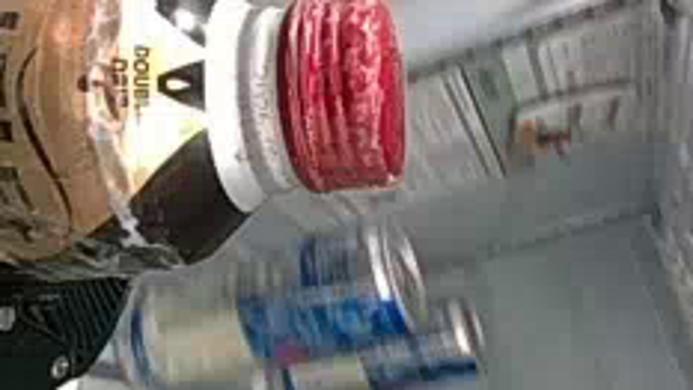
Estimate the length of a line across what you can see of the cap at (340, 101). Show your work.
Real span ≈ 3.4 cm
Endpoints: (340, 1), (340, 189)
Span in the image = 189 - 1 = 188 px
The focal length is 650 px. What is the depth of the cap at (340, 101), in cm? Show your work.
Depth = focal length × real span / span in the image = 650 × 3.4 / 188 = 11.8 cm
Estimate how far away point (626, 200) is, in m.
0.487
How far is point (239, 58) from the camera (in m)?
0.116
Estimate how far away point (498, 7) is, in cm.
28.4
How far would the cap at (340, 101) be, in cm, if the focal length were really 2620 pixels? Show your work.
Depth = focal length × real span / span in the image = 2620 × 3.4 / 188 = 47.4 cm
